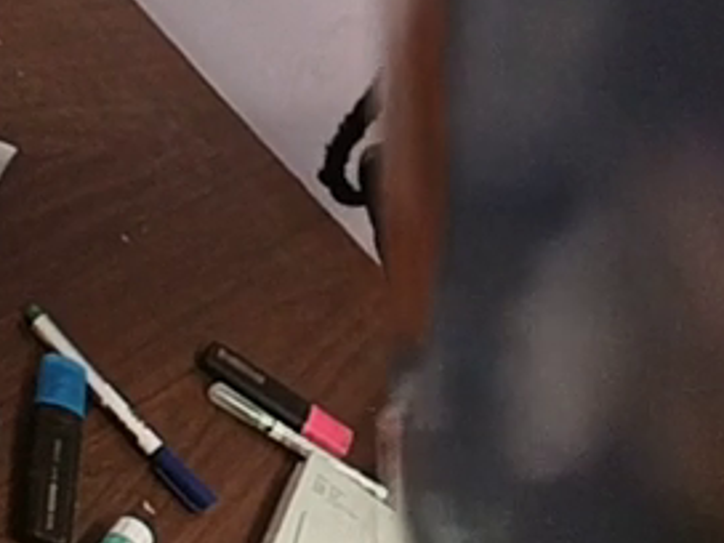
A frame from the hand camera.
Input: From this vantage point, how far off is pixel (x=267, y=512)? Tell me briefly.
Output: Close to 49.0 centimeters.
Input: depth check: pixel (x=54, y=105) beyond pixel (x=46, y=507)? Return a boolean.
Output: true
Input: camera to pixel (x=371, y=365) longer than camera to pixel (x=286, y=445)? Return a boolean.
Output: true
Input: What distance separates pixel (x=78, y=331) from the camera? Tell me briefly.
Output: 48.6 centimeters, roughly.
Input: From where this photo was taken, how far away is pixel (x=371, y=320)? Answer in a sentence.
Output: It's roughly 71.2 centimeters from the lens.
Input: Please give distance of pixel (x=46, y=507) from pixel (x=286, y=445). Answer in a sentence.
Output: My estimate is 18.6 centimeters.
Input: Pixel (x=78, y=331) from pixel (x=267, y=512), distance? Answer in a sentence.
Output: It comes to 14.5 centimeters.
